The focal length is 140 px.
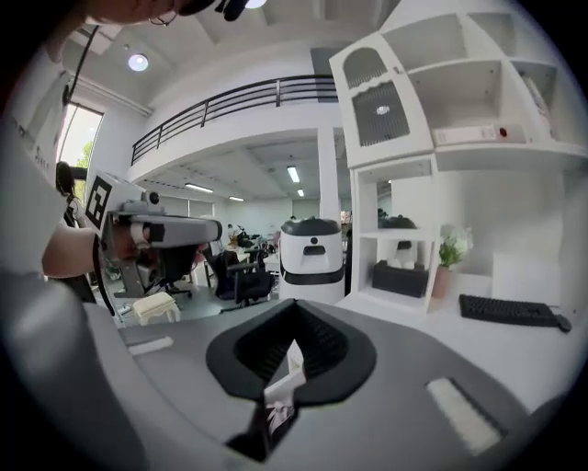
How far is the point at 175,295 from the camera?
5.209 feet

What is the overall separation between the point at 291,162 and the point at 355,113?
303.2 cm

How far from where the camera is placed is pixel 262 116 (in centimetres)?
168.9

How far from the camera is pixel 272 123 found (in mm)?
1692

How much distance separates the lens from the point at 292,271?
1.048 meters

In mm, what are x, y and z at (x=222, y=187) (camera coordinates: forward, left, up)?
(4487, 2570, 1557)

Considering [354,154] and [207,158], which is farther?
[207,158]

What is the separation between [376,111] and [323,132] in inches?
61.74

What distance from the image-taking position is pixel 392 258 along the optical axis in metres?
0.991

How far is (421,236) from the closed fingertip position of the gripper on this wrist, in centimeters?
45.2

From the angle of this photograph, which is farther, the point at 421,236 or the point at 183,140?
the point at 183,140

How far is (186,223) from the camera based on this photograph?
124 mm

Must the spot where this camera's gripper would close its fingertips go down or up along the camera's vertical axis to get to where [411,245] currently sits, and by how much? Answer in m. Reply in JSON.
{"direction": "down", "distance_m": 0.066}

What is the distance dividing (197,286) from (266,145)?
2.923 meters

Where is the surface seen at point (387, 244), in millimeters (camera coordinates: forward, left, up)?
(1003, -743, -106)

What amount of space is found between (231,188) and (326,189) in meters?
4.016

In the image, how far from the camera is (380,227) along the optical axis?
1.041 metres

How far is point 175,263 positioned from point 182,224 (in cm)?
7.3

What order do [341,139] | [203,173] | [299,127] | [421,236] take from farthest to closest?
[203,173] > [341,139] > [299,127] > [421,236]

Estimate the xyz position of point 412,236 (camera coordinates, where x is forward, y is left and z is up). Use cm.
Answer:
(35.6, -36.5, -1.8)

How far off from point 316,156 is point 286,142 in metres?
0.920

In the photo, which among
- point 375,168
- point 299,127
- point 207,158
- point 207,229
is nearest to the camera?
point 207,229

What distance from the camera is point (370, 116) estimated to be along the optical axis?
1.254 ft

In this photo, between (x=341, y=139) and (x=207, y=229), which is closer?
(x=207, y=229)

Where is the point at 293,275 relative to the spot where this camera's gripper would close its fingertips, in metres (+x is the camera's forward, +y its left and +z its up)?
(0.954, 0.007, -0.295)

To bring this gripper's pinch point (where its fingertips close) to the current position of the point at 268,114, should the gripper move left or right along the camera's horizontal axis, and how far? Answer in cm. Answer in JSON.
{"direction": "left", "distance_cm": 38.4}

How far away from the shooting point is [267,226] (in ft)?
16.368
